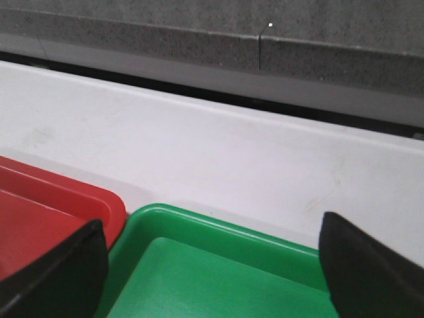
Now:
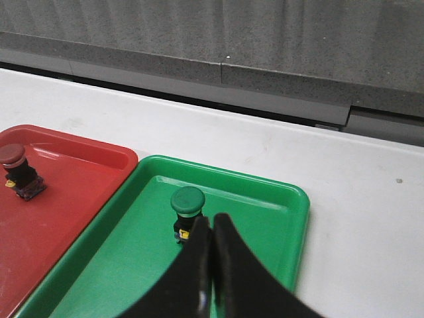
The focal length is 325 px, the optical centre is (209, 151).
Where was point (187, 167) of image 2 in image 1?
[211, 229]
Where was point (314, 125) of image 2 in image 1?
[412, 135]
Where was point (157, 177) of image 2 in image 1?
[159, 241]
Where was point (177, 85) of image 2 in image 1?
[191, 71]
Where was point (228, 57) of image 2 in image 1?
[270, 26]
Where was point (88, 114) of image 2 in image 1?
[62, 121]
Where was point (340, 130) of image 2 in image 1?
out of view
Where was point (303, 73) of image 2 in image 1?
[410, 50]
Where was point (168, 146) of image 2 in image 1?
[178, 176]
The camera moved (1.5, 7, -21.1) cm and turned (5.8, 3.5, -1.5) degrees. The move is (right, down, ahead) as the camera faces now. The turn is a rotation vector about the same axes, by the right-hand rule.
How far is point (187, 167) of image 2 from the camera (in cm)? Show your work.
In image 1: (211, 229)
Lens distortion: small
Corrected for the turn = (211, 229) rotated by (-5.8, -3.5, 1.5) degrees = (188, 265)
Shift in y = 265 - 167 = 98 px
Pixels from centre = 265 - 151 = 114 px
Depth = (focal length * move down - pixels from centre * move ahead) / shift = (325 * 7 - 114 * (-21.1)) / 98 = (2275 - (-2405.4)) / 98 = 4680.4 / 98 = 47.8 cm
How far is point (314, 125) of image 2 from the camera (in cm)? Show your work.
In image 1: (412, 135)
Lens distortion: small
Corrected for the turn = (412, 135) rotated by (-5.8, -3.5, 1.5) degrees = (385, 173)
Shift in x = 385 - 314 = 71 px
Pixels from centre = 385 - 209 = 176 px
Depth = (focal length * move right - pixels from centre * move ahead) / shift = (325 * 1.5 - 176 * (-21.1)) / 71 = (487.5 - (-3713.6)) / 71 = 4201.1 / 71 = 59.2 cm
